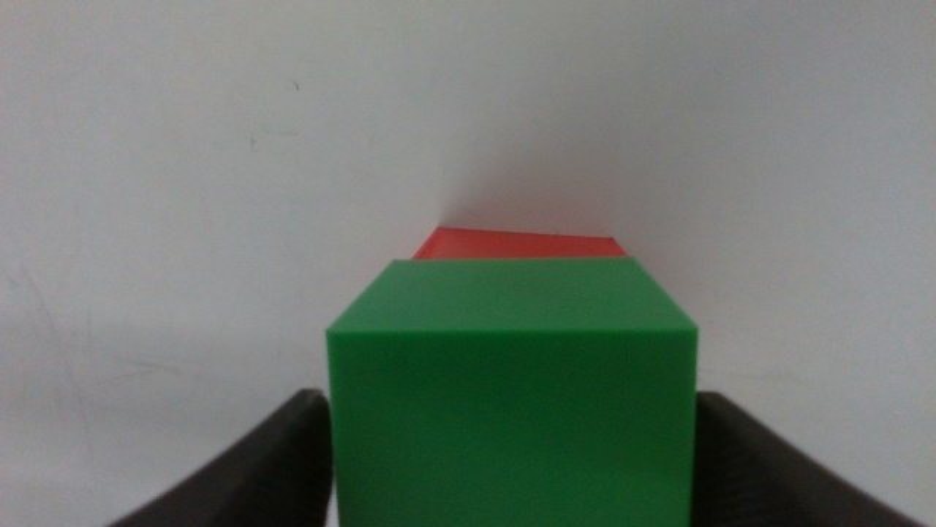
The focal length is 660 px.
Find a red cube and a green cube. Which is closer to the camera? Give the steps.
Red cube: pixel (519, 245), depth ≈ 17.9 cm
Green cube: pixel (512, 403), depth ≈ 9.7 cm
Compare the depths: 9.7 < 17.9
Answer: green cube
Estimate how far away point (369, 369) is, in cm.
9.8
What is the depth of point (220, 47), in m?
0.179
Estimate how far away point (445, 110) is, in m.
0.178
